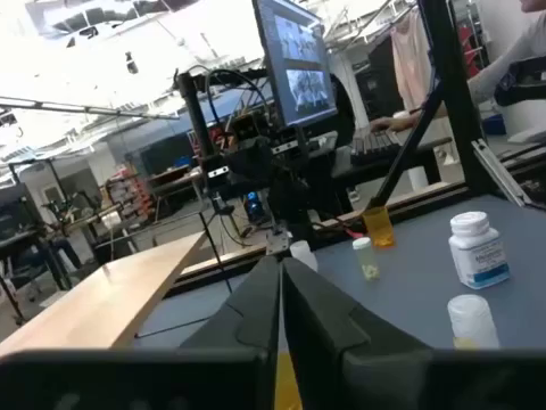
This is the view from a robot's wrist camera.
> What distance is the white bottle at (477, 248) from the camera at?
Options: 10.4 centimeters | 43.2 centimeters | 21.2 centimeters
43.2 centimeters
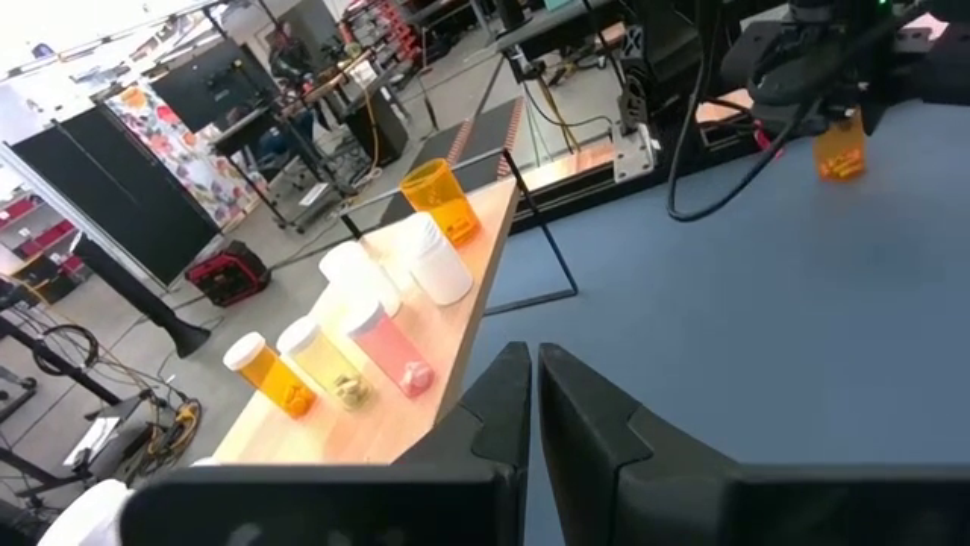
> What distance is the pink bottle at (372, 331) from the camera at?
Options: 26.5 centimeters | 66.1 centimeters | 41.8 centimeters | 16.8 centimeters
26.5 centimeters
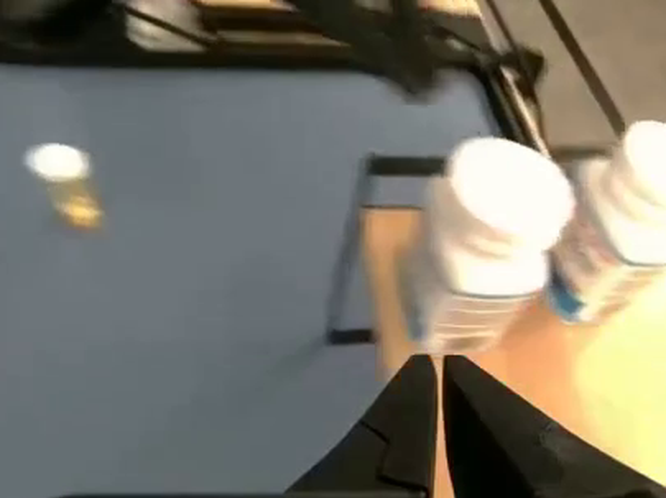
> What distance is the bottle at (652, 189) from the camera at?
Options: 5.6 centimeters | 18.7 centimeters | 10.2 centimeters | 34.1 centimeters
18.7 centimeters
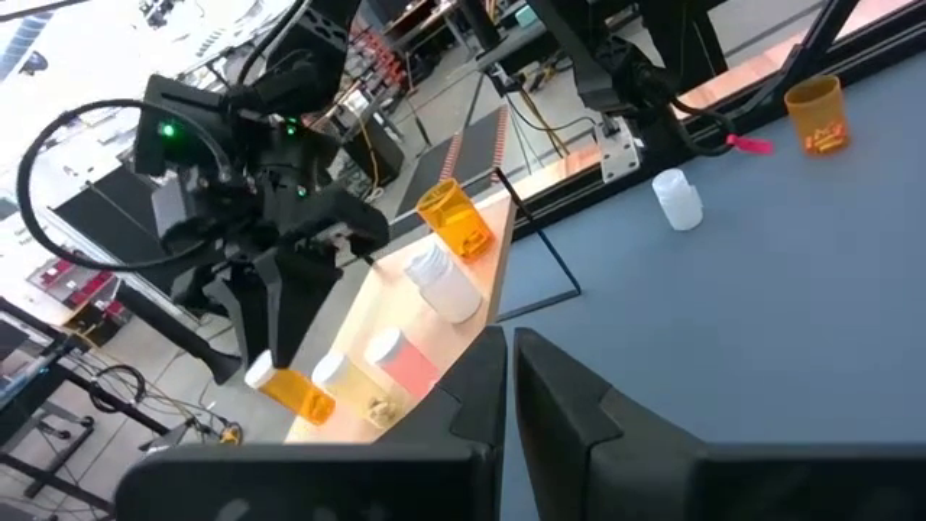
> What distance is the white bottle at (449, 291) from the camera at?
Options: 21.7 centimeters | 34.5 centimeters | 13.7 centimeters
34.5 centimeters
